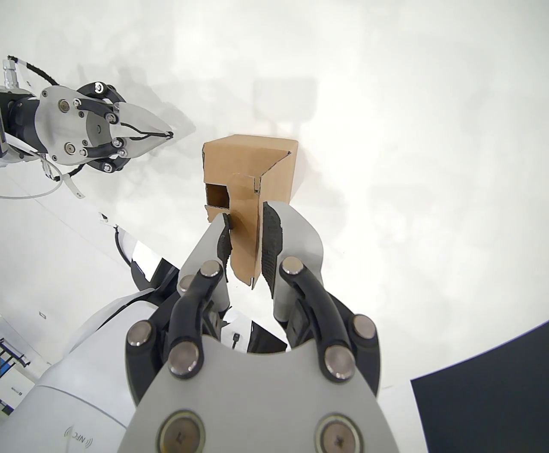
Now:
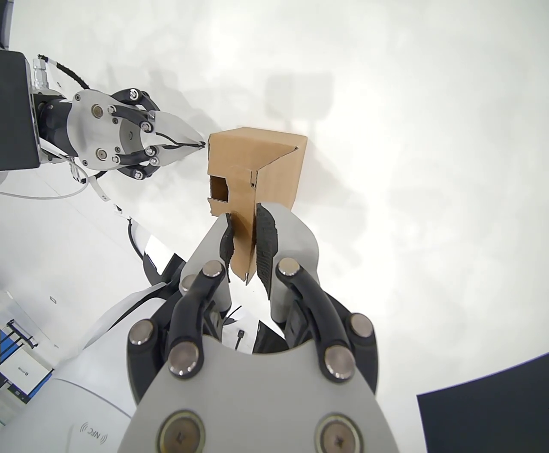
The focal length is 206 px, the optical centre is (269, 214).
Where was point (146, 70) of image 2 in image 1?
[115, 68]
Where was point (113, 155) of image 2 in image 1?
[81, 148]
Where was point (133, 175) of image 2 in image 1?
[102, 168]
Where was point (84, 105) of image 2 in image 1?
[51, 100]
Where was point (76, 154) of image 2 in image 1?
[46, 150]
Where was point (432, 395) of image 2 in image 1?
[425, 378]
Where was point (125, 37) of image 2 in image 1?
[94, 37]
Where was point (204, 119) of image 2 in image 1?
[176, 113]
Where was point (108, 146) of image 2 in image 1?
[75, 139]
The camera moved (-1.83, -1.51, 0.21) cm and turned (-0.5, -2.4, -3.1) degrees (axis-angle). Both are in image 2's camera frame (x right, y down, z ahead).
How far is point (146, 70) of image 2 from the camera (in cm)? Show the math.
Match in image 1: (115, 68)
Lens distortion: too large to triangulate
Estimated depth ≈ 24.7 cm
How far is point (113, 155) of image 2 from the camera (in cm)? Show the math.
Match in image 1: (81, 148)
Lens distortion: too large to triangulate
Estimated depth ≈ 19.5 cm
